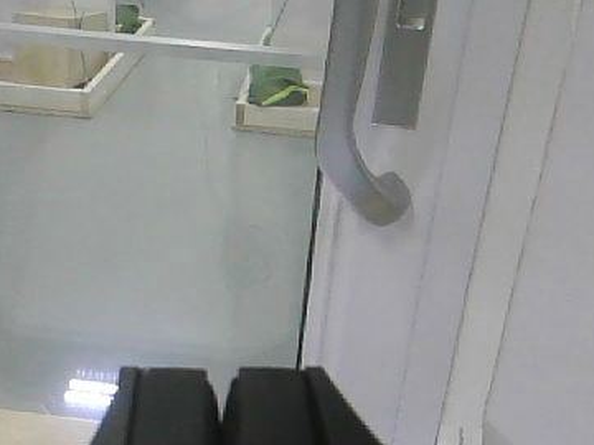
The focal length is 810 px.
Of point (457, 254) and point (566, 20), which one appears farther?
point (457, 254)

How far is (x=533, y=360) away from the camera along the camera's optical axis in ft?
2.00

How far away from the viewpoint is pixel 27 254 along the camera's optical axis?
604 mm

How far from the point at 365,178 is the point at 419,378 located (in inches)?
7.29

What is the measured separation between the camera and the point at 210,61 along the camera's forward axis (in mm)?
520

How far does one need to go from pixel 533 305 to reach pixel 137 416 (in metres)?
0.52

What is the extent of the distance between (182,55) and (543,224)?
264mm

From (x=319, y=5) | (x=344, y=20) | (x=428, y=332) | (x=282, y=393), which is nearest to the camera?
(x=282, y=393)

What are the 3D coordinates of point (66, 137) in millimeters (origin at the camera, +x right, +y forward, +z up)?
(-158, 550, 59)

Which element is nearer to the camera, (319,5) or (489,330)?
(319,5)

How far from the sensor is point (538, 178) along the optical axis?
1.799 ft

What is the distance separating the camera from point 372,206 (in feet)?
1.68

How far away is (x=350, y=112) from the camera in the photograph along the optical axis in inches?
18.65

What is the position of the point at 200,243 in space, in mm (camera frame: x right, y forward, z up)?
(-71, 592, -15)

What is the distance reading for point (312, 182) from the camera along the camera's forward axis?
0.57m

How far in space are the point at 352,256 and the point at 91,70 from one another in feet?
0.71

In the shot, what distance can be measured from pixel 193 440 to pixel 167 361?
1.905 feet

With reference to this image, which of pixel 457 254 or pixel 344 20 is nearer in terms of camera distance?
pixel 344 20

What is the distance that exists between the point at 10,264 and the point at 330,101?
0.29 m

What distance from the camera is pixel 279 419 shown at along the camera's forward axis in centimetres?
10.2

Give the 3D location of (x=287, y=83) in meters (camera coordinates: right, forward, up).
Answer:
(-0.006, 0.531, 0.091)

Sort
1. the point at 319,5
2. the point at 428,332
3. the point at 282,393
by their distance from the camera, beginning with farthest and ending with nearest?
the point at 428,332, the point at 319,5, the point at 282,393

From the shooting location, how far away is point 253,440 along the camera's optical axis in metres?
0.10
